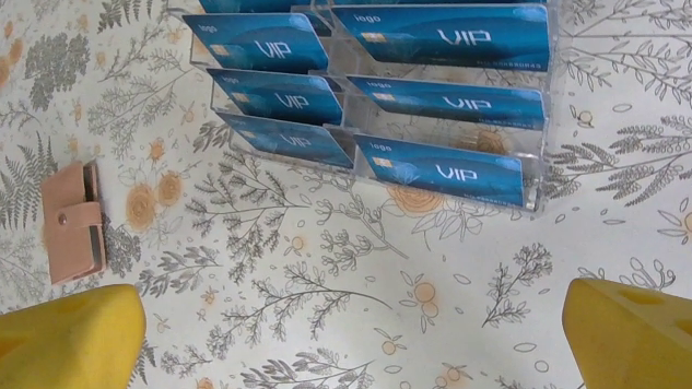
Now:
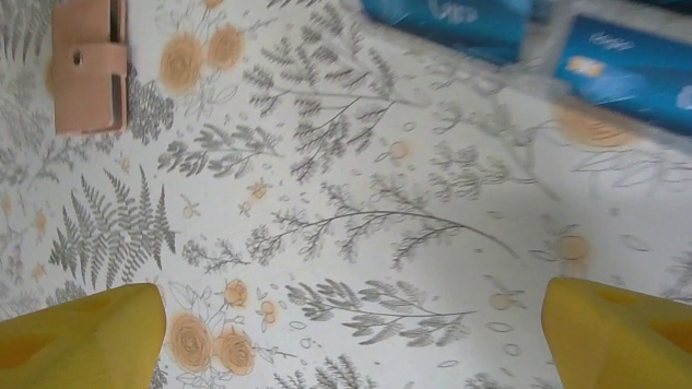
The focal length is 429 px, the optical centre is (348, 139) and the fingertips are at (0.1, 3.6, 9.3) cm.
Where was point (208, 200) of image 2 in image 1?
[174, 314]
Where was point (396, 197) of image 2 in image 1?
[303, 280]
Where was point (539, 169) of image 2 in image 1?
[390, 237]
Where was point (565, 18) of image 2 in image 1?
[351, 137]
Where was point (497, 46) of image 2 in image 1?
[336, 156]
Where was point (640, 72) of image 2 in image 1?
[408, 161]
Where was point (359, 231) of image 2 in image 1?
[283, 313]
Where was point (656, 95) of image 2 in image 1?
[428, 173]
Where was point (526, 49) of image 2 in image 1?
[350, 156]
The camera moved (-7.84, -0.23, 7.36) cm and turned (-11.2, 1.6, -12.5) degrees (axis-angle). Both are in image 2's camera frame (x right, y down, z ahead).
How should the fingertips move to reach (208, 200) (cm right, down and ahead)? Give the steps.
Same point in image 1: (174, 314)
Lens distortion: small
Corrected for the turn = (174, 314) rotated by (11.2, -1.6, 12.5) degrees = (145, 184)
Disparity in x = 145 - 208 = -63 px
Pixels from centre = 145 - 348 = -203 px
Depth = (focal length × move right - pixels from centre × move ahead) / disparity = (429 × (-7.84) - (-203) × 7.36) / (-63) = (-3363.36 - (-1494.08)) / (-63) = -1869.28 / (-63) = 29.7 cm
Right of the camera = (x - centre x) × depth / focal length = (208 - 348) × 29.7 / 429 = -9.7 cm
Down from the camera = (y - centre y) × depth / focal length = (200 - 139) × 29.7 / 429 = 4.2 cm
From the fingertips = (right, down, depth) - fingertips = (-9.7, 4.2, 29.7) - (0.1, 3.6, 9.3) = (-9.8, 0.6, 20.4) cm
Between the fingers? no
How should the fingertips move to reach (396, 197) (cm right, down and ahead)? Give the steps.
Same point in image 1: (303, 280)
Lens distortion: small
Corrected for the turn = (303, 280) rotated by (11.2, -1.6, 12.5) degrees = (273, 179)
Disparity in x = 273 - 396 = -123 px
Pixels from centre = 273 - 348 = -75 px
Depth = (focal length × move right - pixels from centre × move ahead) / disparity = (429 × (-7.84) - (-75) × 7.36) / (-123) = (-3363.36 - (-552)) / (-123) = -2811.36 / (-123) = 22.9 cm
Right of the camera = (x - centre x) × depth / focal length = (396 - 348) × 22.9 / 429 = 2.6 cm
Down from the camera = (y - centre y) × depth / focal length = (197 - 139) × 22.9 / 429 = 3.1 cm
From the fingertips = (right, down, depth) - fingertips = (2.6, 3.1, 22.9) - (0.1, 3.6, 9.3) = (2.5, -0.5, 13.6) cm
Between the fingers? no
